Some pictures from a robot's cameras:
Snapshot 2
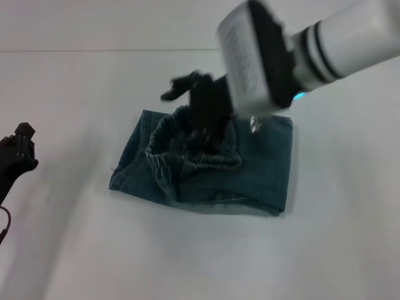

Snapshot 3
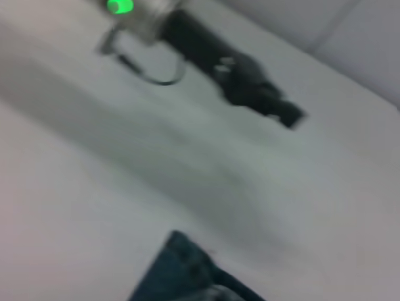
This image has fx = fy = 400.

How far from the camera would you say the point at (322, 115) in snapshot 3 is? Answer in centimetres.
54.4

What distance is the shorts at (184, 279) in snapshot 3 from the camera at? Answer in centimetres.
31.0

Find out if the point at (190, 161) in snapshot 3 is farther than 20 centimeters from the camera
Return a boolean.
True

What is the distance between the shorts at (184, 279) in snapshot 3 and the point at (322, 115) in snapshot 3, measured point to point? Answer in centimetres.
33.0

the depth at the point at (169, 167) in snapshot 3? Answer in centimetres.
37.3

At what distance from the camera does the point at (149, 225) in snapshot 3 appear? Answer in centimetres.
32.8

